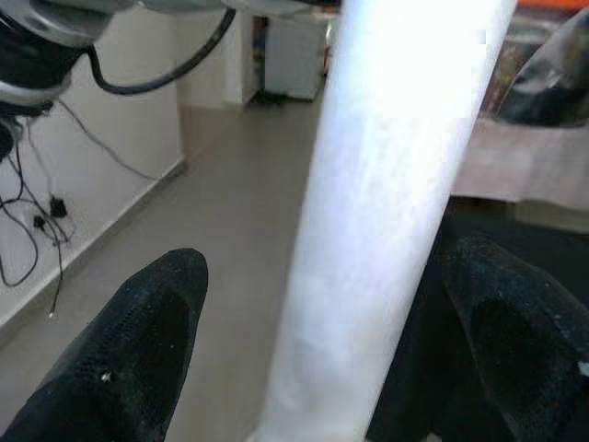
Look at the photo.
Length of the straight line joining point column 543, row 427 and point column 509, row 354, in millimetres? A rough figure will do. 13
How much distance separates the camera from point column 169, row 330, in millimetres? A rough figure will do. 76
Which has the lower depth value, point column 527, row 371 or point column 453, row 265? point column 527, row 371
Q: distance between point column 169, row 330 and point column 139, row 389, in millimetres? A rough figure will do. 13
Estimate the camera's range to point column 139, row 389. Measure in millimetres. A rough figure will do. 65
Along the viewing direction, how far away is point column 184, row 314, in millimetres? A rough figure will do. 82
